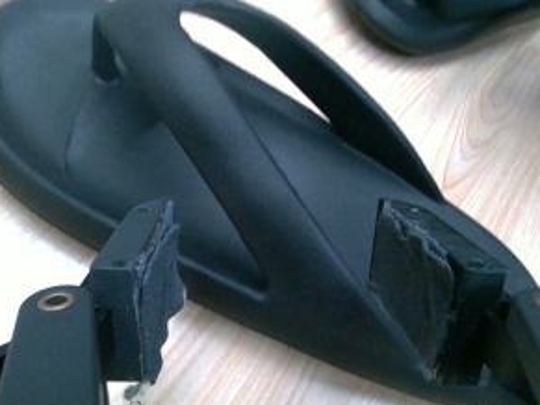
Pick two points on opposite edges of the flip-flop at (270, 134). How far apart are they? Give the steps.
True size: about 11.3 cm
Opposite edges: (190, 290), (315, 48)
Size in pixels = sqrt((315 - 190)^2 + (290 - 48)^2) = 272 px
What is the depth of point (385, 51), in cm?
27.3
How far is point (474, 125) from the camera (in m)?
0.263
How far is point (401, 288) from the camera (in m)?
0.092
